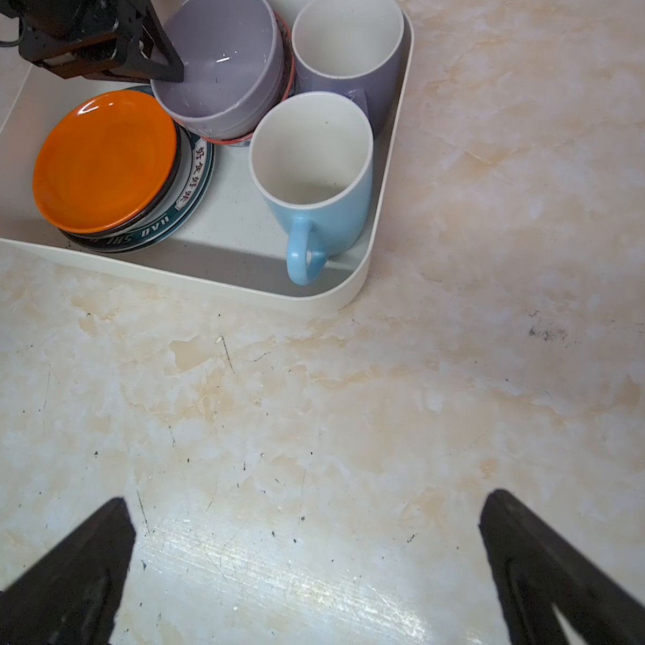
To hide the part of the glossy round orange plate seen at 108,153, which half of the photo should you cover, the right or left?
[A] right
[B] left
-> B
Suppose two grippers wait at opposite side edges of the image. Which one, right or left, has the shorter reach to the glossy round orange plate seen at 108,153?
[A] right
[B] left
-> B
